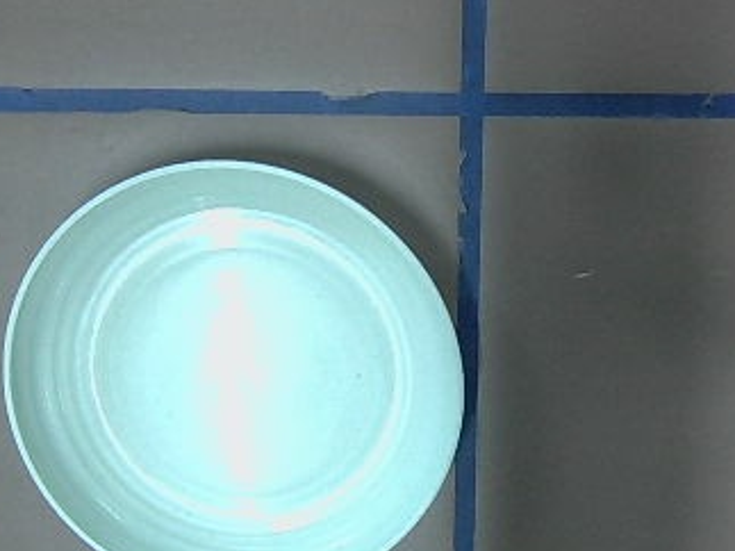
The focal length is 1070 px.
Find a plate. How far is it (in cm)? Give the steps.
Location: (233, 367)
Opposite edges: (5, 379), (460, 379)
Size in the image = 460 − 5 = 455 px
Actual size ≈ 19.6 cm
Distance = focal length × actual size ÷ size in the image = 1070 × 19.6 ÷ 455 = 46.1 cm
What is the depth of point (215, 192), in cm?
44.3
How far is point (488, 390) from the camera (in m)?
0.483
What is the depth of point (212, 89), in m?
0.447
